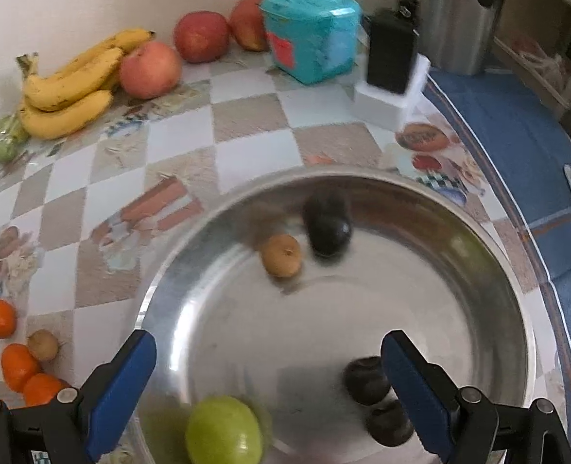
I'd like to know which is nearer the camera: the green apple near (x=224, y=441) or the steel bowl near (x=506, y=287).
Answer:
The green apple sits closer.
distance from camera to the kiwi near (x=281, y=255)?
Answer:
About 6.7 in from the camera.
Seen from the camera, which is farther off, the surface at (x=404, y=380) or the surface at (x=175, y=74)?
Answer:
The surface at (x=175, y=74) is more distant.
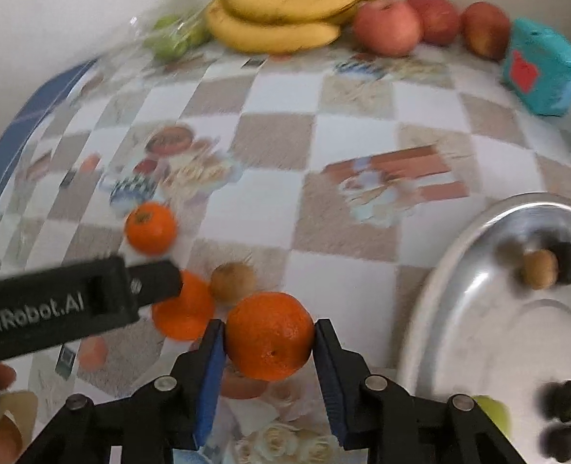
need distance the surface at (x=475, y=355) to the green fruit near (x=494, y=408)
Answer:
1.6 in
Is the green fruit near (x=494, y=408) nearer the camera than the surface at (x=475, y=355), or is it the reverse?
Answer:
Looks like the green fruit near (x=494, y=408).
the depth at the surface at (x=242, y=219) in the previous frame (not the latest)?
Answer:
7.2 in or so.
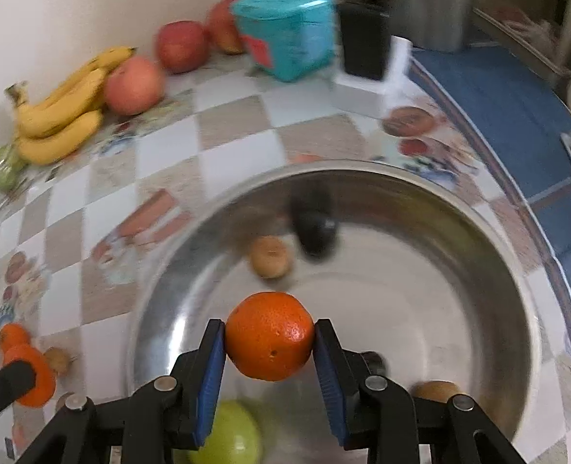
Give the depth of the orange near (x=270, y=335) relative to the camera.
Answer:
Its depth is about 4.1 in.
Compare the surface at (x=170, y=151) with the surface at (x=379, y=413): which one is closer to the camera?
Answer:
The surface at (x=379, y=413), it seems.
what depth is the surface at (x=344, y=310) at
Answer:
Looks like 6.7 in.
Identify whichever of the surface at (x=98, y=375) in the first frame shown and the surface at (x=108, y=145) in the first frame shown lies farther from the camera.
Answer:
Looks like the surface at (x=108, y=145) in the first frame shown.
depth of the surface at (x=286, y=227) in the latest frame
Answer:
Close to 7.6 in.
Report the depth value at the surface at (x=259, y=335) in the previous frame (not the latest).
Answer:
The camera is 4.1 in from the surface at (x=259, y=335) in the previous frame (not the latest).
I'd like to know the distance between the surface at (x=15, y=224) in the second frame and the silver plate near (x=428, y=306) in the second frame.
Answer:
Just about 16.5 in.
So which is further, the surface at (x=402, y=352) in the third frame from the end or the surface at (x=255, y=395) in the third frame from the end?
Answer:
Farther: the surface at (x=255, y=395) in the third frame from the end
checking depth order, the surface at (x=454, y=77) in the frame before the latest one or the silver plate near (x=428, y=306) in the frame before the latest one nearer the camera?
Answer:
The silver plate near (x=428, y=306) in the frame before the latest one is nearer.
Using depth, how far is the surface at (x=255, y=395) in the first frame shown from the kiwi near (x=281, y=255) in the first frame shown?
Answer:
Just about 3.3 in.
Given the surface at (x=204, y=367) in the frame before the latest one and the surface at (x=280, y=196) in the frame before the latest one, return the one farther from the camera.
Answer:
That would be the surface at (x=280, y=196) in the frame before the latest one.
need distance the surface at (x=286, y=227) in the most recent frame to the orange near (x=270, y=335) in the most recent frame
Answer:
Roughly 3.9 in in a straight line.
